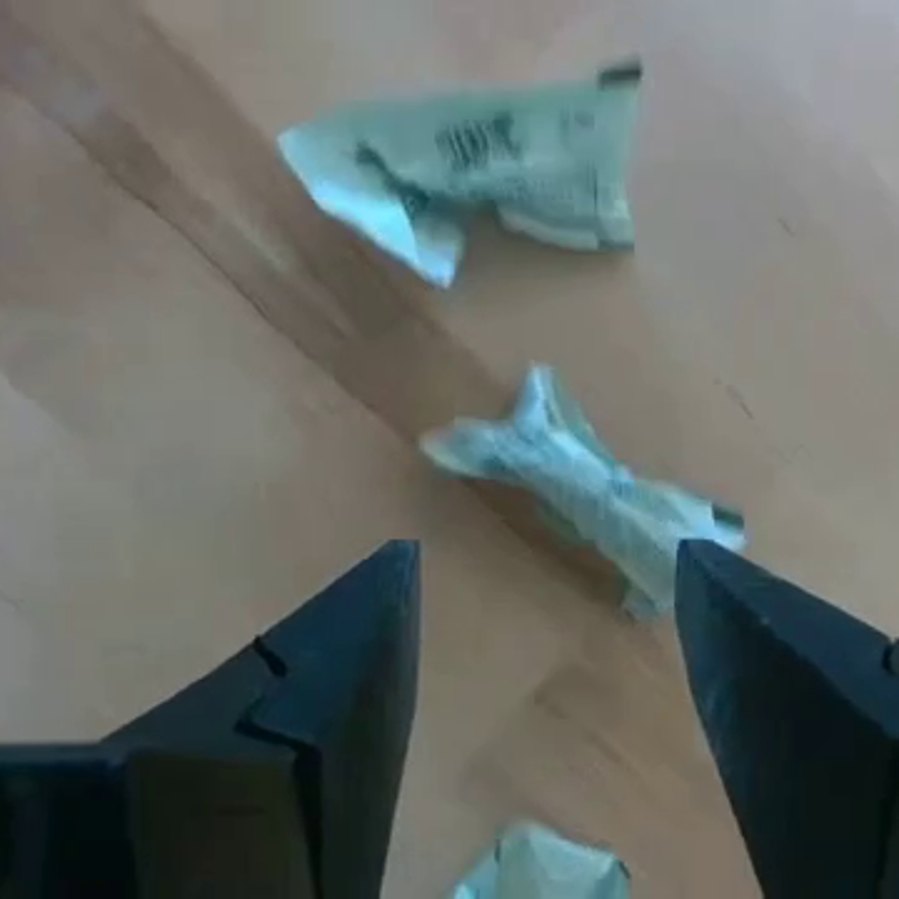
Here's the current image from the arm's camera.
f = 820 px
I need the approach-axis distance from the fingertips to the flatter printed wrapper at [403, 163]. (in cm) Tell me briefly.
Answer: Looks like 4.2 cm.
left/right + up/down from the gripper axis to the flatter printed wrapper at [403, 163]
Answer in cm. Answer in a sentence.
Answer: You'd move 2.4 cm left and 5.2 cm up.
